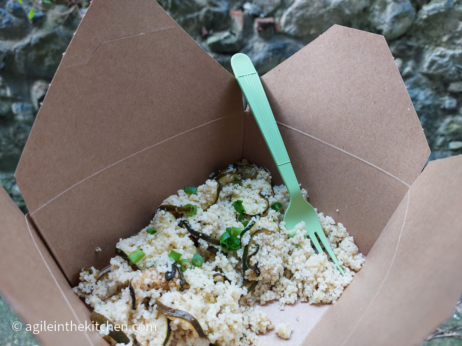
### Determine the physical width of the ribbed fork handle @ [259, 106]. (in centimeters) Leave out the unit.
1

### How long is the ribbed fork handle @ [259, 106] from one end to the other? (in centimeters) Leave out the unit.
7

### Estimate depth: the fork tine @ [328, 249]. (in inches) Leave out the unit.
10

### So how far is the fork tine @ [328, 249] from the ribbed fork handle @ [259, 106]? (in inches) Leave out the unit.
4

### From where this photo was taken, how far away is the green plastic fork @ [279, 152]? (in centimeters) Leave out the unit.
26

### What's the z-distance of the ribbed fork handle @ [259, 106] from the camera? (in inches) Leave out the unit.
10

